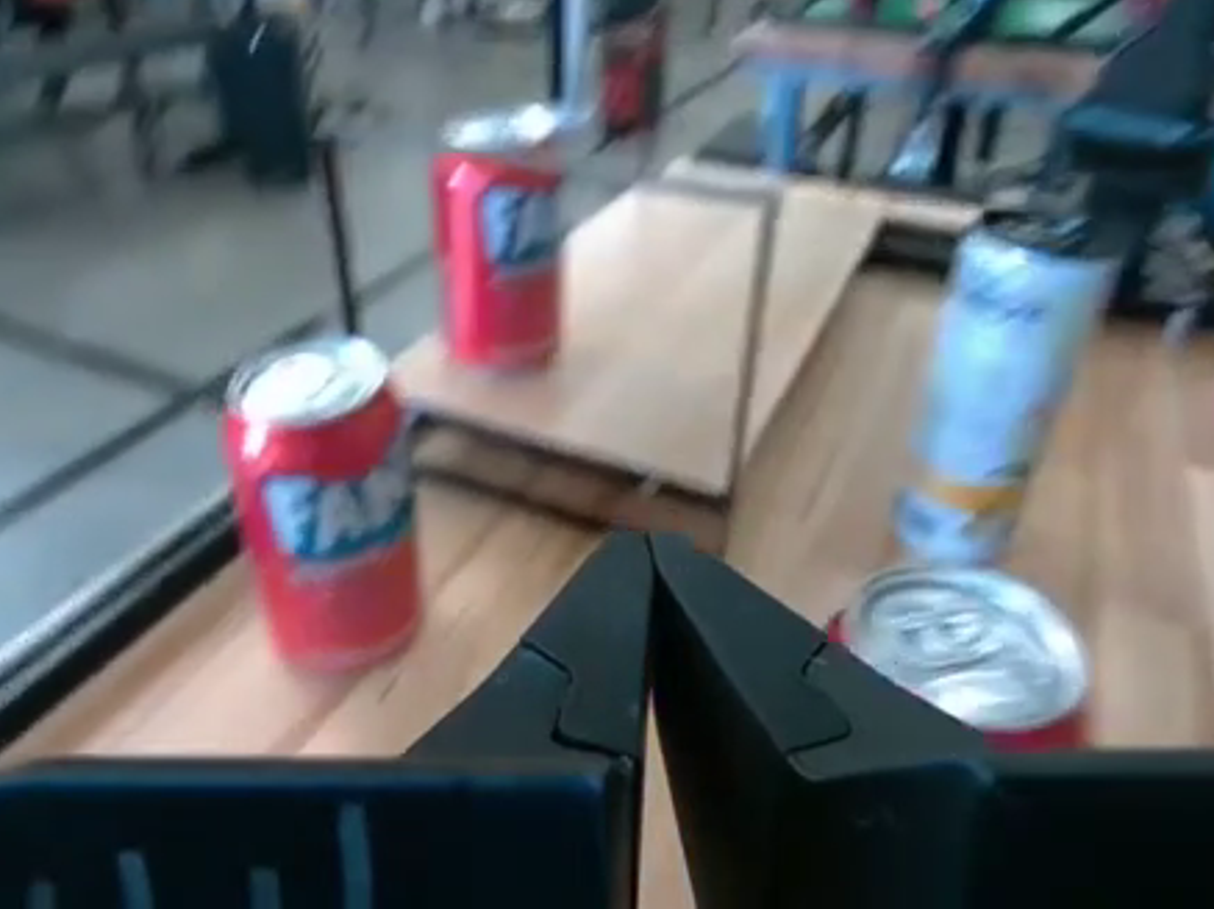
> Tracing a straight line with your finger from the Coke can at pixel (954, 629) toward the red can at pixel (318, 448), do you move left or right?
left
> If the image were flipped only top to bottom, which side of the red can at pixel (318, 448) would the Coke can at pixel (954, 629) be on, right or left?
right
